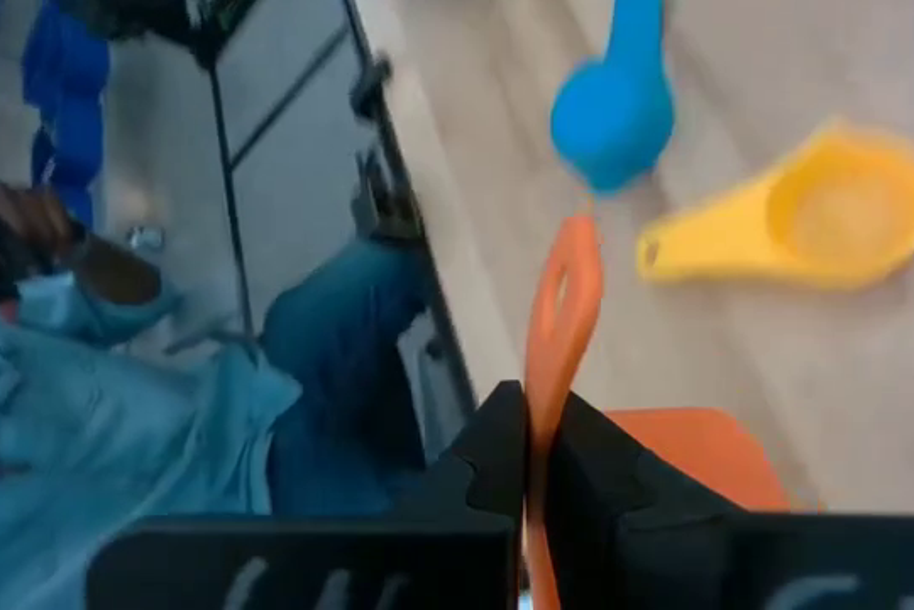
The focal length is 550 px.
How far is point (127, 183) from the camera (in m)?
2.828
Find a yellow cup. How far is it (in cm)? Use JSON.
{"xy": [828, 221], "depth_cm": 25.9}
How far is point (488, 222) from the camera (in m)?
0.410
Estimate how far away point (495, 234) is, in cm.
40.5
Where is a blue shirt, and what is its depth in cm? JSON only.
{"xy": [136, 431], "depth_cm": 77.2}
